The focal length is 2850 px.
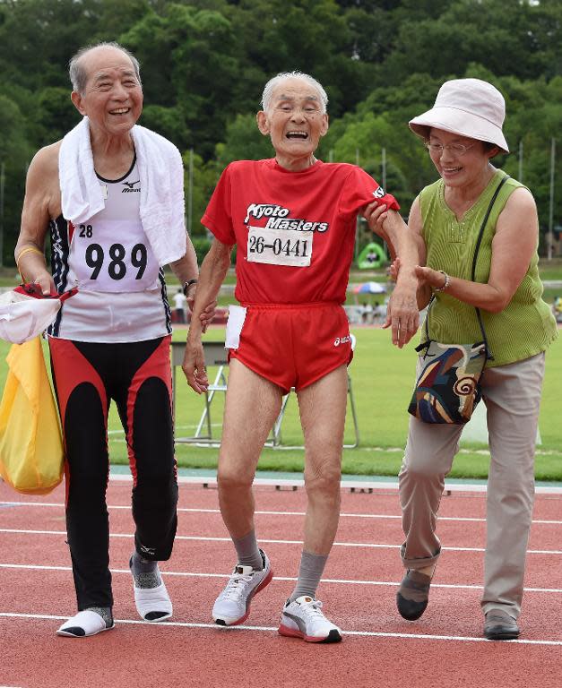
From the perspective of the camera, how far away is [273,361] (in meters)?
11.5

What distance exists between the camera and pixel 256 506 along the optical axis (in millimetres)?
19437

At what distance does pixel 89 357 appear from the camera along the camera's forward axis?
1159 cm

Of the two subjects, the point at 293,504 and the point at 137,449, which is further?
the point at 293,504

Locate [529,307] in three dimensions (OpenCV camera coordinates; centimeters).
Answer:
(101, -15, 1159)

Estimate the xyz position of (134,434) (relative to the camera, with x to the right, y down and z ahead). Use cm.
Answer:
(-60, 37, 1167)

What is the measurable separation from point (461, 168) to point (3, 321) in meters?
1.92

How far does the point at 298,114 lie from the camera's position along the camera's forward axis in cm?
1146

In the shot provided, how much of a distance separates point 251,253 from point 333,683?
2.29 meters

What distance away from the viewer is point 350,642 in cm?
1100

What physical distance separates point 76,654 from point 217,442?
16854 millimetres

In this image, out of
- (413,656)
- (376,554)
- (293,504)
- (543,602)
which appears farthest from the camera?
(293,504)

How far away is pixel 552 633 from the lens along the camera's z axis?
37.0 ft

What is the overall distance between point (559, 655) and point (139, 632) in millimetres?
1859

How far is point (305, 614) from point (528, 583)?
280cm

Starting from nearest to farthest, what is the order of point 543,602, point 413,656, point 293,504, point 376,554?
point 413,656, point 543,602, point 376,554, point 293,504

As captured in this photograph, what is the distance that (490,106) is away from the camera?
11359 mm

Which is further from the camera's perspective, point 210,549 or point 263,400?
point 210,549

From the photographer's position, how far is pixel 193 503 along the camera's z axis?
1980 cm

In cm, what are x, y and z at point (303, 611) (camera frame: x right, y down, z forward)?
(9, 104, 1112)

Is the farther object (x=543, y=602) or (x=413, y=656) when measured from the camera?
(x=543, y=602)

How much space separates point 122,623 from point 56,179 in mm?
1869

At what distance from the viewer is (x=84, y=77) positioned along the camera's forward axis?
11562 millimetres
